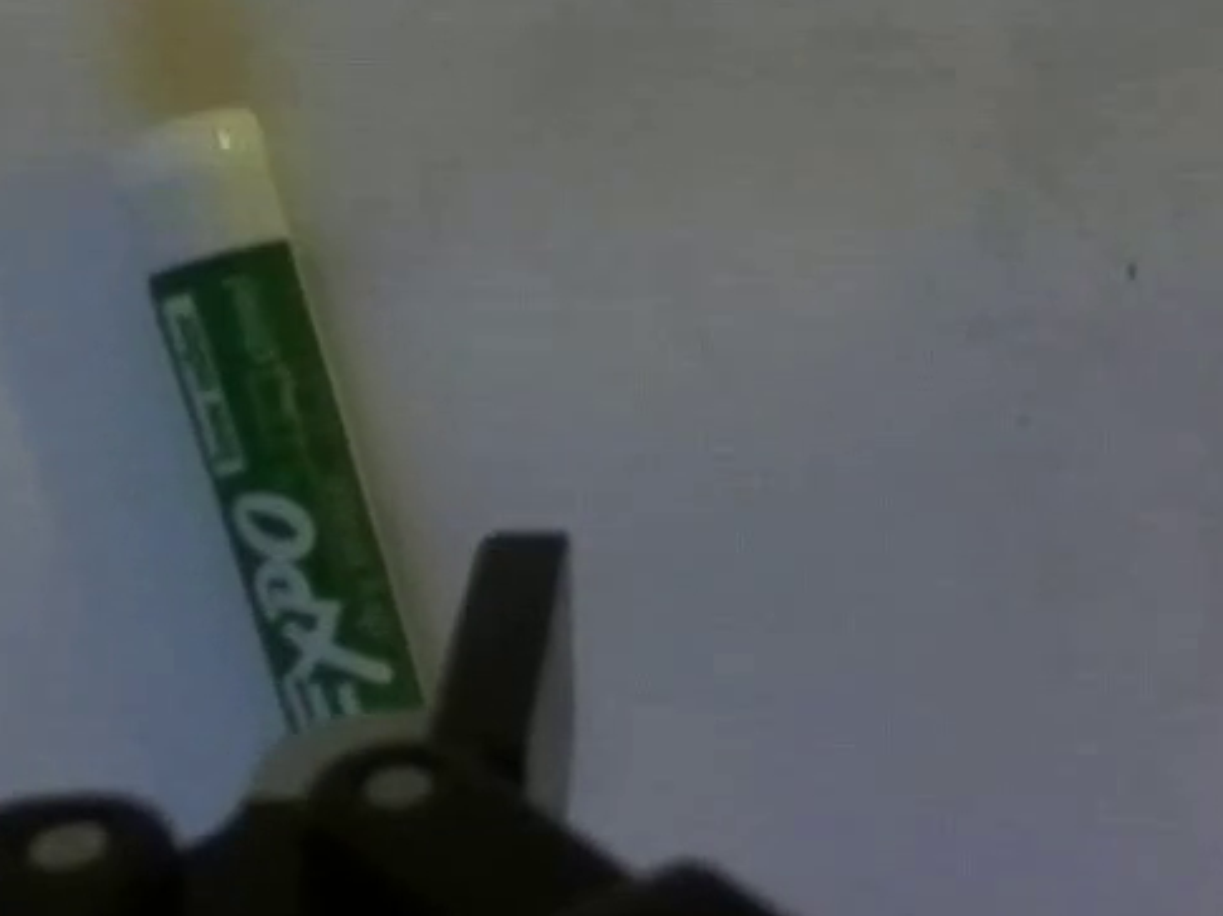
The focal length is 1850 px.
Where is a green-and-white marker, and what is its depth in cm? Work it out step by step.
Position in the image: (192, 170)
Endpoints: (198, 441), (336, 401)
Span in the image = sqrt((336 - 198)^2 + (441 - 401)^2) = 144 px
Real span ≈ 1.6 cm
Depth = focal length * real span / span in the image = 1850 * 1.6 / 144 = 20.6 cm
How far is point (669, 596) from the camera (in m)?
0.228
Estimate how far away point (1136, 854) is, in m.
0.225
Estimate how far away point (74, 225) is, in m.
0.232
